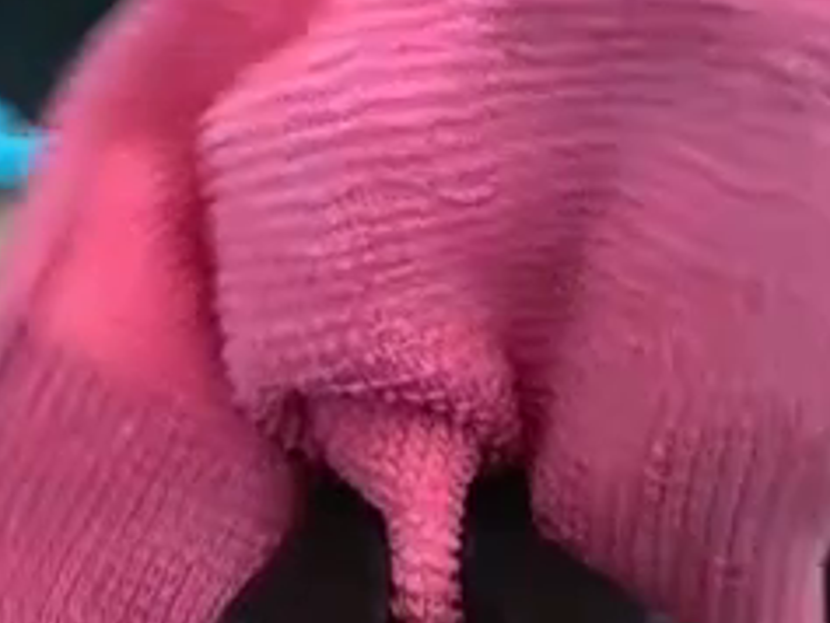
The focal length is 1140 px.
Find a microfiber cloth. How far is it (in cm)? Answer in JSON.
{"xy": [544, 169], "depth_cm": 9.3}
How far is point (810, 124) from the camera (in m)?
0.089
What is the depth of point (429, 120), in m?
0.091
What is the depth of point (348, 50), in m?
0.092
